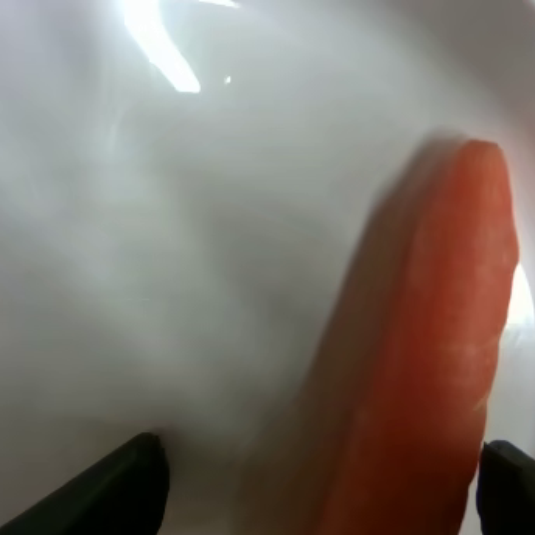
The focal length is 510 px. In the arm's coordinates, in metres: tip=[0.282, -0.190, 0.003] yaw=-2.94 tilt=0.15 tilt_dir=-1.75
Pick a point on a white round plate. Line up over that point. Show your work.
White round plate: pixel (114, 162)
Spot straight below the gripper: (319, 453)
Error right in the image ~ -0.034 m
Error up in the image ~ 0.055 m
Image right, in the arm's axes = (cos(yaw), sin(yaw)) = (cos(-2.94), sin(-2.94)) = (-0.980, -0.200)
Image up, in the arm's axes = (-sin(yaw), cos(yaw)) = (0.200, -0.980)
Move = error right * image right + error up * image up = -0.034 * (-0.980, -0.200) + 0.055 * (0.200, -0.980) = (0.044, -0.047) m
Target = tip + move = (0.282, -0.190) + (0.044, -0.047) = (0.326, -0.237) m
Length of the move = sqrt(0.044**2 + (-0.047)**2) = 0.064 m
Lined up already (within 0.02 m)? 0.064 >= 0.02, so no
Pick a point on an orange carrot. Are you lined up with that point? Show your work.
Orange carrot: pixel (397, 495)
Spot straight below the gripper: (319, 453)
Error right in the image ~ 0.013 m
Error up in the image ~ 0.000 m
Image right, in the arm's axes = (cos(yaw), sin(yaw)) = (cos(-2.94), sin(-2.94)) = (-0.980, -0.200)
Image up, in the arm's axes = (-sin(yaw), cos(yaw)) = (0.200, -0.980)
Move = error right * image right + error up * image up = 0.013 * (-0.980, -0.200) + 0.000 * (0.200, -0.980) = (-0.013, -0.003) m
Target = tip + move = (0.282, -0.190) + (-0.013, -0.003) = (0.269, -0.193) m
Length of the move = sqrt((-0.013)**2 + (-0.003)**2) = 0.013 m
Lined up (within 0.02 m)? 0.013 < 0.02, so yes
